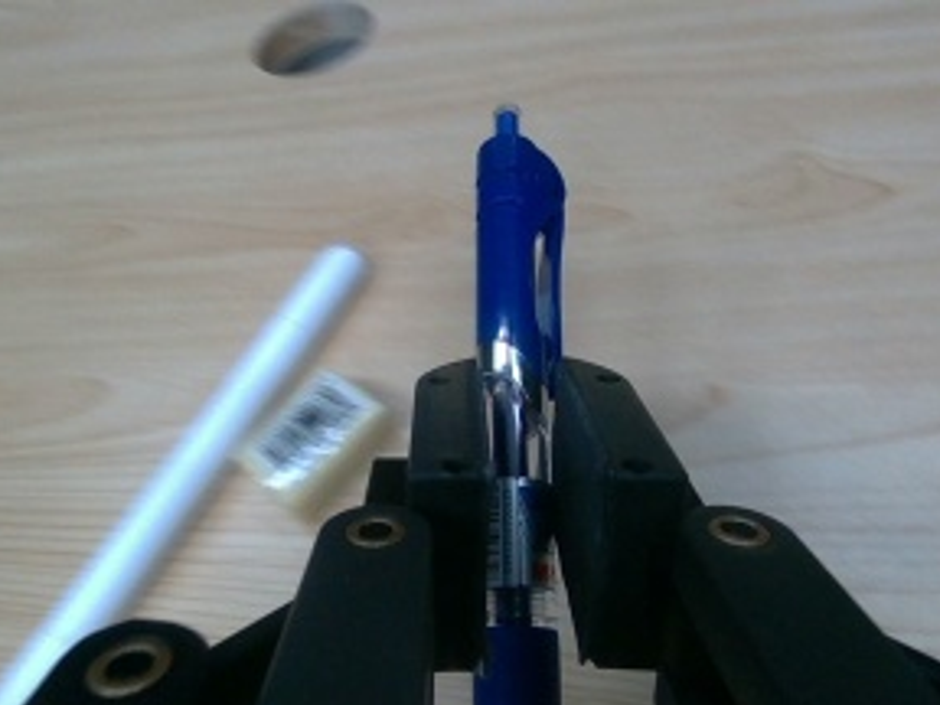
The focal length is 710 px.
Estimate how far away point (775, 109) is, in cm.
20.7
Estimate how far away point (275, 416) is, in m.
0.170
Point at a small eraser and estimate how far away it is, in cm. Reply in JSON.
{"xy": [311, 448], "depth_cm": 16.3}
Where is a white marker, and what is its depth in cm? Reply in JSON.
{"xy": [102, 592], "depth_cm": 15.8}
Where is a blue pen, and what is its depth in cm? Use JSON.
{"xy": [520, 190], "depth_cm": 13.6}
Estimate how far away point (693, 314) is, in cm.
17.6
